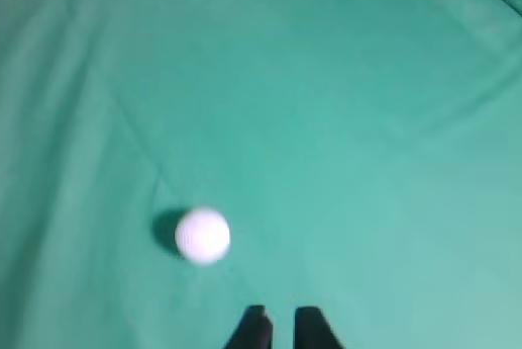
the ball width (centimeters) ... 4.3
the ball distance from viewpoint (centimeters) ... 38.6
